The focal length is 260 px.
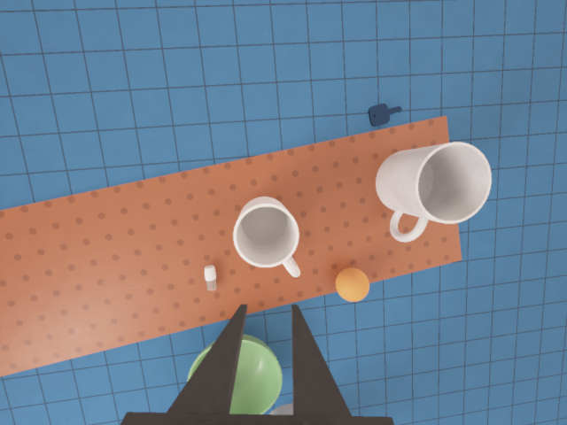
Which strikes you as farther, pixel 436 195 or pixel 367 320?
pixel 367 320

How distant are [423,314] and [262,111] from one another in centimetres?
39.1

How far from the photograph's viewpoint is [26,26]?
30.0 centimetres

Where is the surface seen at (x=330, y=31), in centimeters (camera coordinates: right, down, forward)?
(6.1, -23.4, 33.4)

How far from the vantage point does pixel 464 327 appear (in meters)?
0.418

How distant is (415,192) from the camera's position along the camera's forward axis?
27.5 centimetres

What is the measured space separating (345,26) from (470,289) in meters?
0.430

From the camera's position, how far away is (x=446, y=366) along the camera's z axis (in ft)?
1.395

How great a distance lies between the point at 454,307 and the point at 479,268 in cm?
7.3

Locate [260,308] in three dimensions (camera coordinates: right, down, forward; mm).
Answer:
(-34, 140, 375)

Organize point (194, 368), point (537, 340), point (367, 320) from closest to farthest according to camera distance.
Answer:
point (194, 368) → point (367, 320) → point (537, 340)

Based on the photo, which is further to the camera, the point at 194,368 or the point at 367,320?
the point at 367,320

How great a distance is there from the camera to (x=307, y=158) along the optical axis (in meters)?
0.351

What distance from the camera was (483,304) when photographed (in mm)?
415

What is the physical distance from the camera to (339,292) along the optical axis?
351 mm

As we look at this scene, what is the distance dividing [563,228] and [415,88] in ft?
1.095

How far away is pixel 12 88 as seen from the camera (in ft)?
1.010
